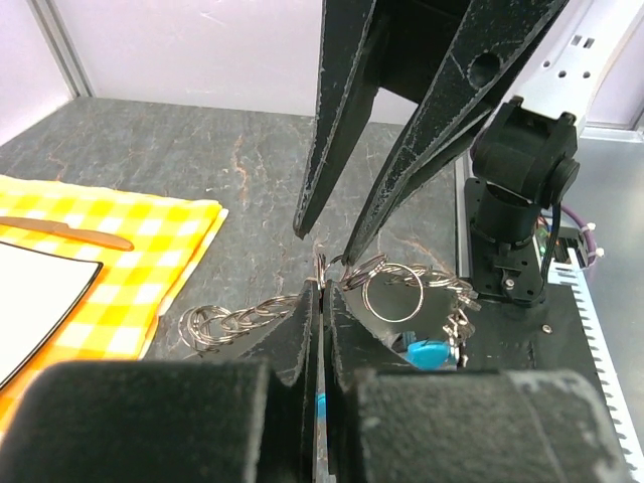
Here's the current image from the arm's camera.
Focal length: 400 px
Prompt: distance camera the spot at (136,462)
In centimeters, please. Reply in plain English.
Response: The camera sees the spot at (136,462) at a depth of 2.9 centimeters.

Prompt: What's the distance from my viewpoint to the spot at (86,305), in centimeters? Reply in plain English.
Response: Measured from the camera, the spot at (86,305) is 38.5 centimeters away.

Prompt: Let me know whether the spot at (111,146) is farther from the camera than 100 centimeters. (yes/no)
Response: No.

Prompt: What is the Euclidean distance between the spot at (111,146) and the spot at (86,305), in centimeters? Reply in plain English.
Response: Going straight from the spot at (111,146) to the spot at (86,305) covers 32.6 centimeters.

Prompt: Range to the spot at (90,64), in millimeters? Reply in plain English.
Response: The camera sees the spot at (90,64) at a depth of 747 millimeters.

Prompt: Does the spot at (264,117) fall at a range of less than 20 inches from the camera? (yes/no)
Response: No.

